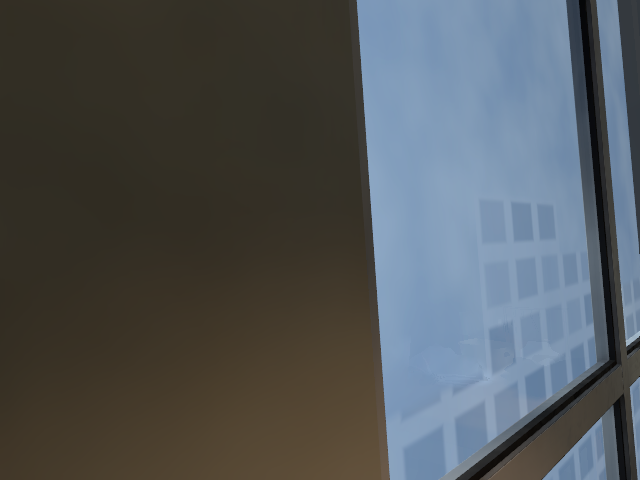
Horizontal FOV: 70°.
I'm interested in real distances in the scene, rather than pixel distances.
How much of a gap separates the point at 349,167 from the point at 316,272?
0.287 ft

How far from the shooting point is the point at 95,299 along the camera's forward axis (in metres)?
0.214

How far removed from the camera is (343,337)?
33.1 cm

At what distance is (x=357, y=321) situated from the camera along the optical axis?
13.48 inches

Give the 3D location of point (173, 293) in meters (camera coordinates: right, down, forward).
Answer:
(-0.077, 0.028, 0.242)

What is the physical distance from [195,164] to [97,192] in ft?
0.184

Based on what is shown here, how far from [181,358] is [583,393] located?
2.632 feet

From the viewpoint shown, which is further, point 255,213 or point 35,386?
point 255,213

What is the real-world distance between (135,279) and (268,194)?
0.099 m

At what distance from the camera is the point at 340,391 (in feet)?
1.065

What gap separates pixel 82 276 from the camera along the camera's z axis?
8.31 inches

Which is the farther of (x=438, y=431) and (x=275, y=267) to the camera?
(x=438, y=431)

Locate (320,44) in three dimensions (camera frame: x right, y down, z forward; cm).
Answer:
(0.0, -14.3, 33.5)

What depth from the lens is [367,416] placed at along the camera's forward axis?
34.3 centimetres

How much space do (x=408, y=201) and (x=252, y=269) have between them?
1.029 meters

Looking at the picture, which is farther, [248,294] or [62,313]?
[248,294]

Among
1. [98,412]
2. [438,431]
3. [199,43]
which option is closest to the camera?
[98,412]

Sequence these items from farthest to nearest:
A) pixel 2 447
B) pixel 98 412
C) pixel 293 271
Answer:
1. pixel 293 271
2. pixel 98 412
3. pixel 2 447

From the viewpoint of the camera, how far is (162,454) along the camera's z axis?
9.12 inches

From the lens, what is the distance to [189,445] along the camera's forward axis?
24.2 centimetres

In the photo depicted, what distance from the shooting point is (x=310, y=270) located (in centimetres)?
31.2

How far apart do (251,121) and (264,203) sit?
52 millimetres

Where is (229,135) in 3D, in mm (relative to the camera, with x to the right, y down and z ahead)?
(-54, -62, 273)
